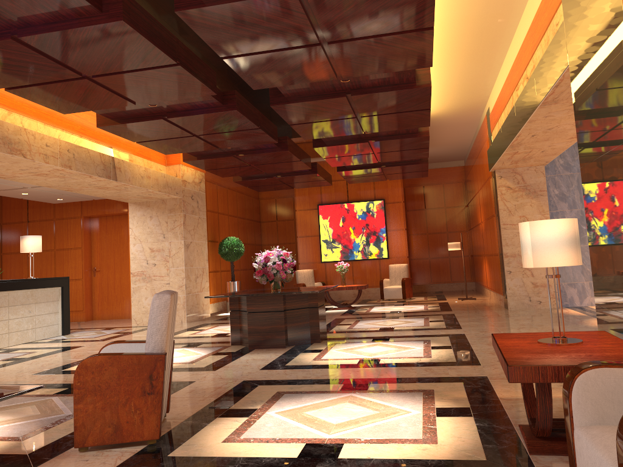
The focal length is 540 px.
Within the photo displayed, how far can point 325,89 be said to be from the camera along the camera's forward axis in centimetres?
711

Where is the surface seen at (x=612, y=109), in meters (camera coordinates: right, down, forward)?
(2.16, -0.74, 3.87)

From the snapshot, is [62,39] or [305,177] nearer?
[62,39]

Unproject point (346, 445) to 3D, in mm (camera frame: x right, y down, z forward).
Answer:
(210, 1400, 3231)

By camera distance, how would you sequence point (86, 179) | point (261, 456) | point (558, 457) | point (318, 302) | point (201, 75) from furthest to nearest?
point (86, 179)
point (318, 302)
point (201, 75)
point (261, 456)
point (558, 457)

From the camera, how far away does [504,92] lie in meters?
8.82

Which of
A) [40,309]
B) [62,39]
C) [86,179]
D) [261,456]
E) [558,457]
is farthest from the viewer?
[40,309]

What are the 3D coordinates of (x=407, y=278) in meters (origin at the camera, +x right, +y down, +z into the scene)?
(2.60, 1.81, 14.55)

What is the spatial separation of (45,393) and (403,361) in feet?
11.9

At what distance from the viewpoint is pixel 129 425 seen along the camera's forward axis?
3.42 meters

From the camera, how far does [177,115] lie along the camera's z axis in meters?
7.64

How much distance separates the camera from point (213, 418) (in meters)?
4.01

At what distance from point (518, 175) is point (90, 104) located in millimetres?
7791

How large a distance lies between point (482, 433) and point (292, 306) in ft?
14.3

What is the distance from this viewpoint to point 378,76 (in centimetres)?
674

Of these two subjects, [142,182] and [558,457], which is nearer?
[558,457]

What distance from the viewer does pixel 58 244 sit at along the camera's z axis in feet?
45.8

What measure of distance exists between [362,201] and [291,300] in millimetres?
8634

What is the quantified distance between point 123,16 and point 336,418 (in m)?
3.73

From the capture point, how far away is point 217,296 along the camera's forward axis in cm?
732

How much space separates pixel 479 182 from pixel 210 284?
7.23 m

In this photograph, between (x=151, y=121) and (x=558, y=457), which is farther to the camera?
(x=151, y=121)

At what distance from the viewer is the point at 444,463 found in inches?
112
